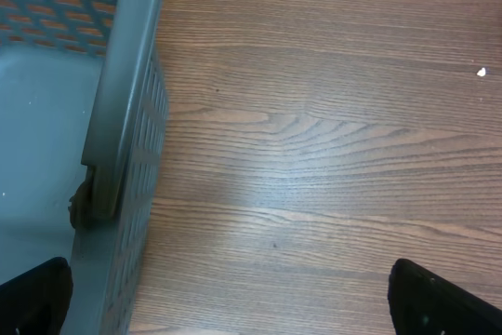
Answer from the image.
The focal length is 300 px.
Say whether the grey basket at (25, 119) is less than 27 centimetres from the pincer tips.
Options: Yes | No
No
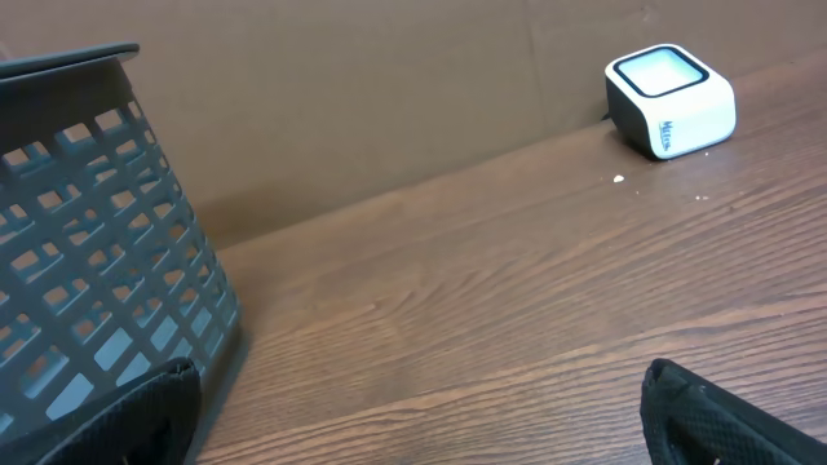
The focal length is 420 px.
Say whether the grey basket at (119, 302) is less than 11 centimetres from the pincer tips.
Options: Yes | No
No
